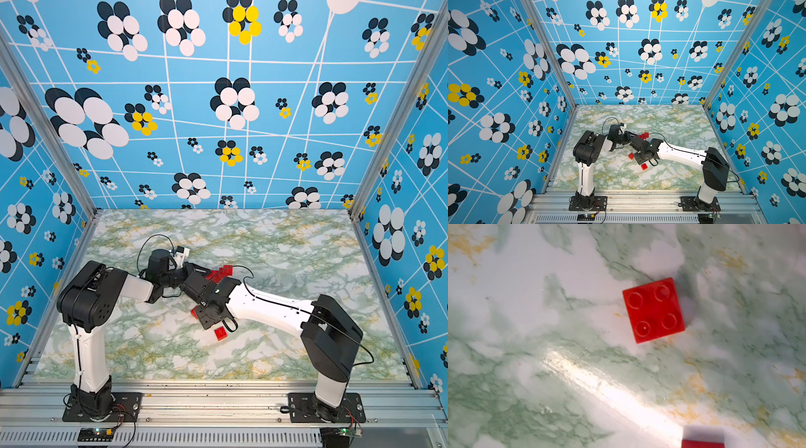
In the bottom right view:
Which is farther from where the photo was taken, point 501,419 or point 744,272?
point 501,419

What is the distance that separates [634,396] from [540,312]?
84 millimetres

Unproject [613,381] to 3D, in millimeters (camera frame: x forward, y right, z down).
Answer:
(179, -8, 30)

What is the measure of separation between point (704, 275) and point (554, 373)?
12.4cm

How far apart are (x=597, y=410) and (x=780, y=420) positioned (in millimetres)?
134

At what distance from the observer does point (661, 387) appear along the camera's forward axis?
17.1 cm

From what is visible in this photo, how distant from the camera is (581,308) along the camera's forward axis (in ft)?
0.590

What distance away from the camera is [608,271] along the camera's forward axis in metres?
0.173

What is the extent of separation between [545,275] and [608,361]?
2.70 inches

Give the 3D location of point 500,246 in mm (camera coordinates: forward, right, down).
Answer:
(189, -79, -55)

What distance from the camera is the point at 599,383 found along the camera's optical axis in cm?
18.2

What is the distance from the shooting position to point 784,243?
139 mm

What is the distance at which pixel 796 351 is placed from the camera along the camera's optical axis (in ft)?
0.468

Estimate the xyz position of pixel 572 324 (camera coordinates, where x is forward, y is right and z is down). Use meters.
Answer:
(0.183, -0.035, -0.007)

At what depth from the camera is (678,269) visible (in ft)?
0.525

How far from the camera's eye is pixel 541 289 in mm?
186

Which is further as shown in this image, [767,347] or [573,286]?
[573,286]

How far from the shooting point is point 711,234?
0.152m

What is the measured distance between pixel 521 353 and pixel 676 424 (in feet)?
0.389

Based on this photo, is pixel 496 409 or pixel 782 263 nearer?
pixel 782 263

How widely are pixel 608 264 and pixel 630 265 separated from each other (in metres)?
0.015
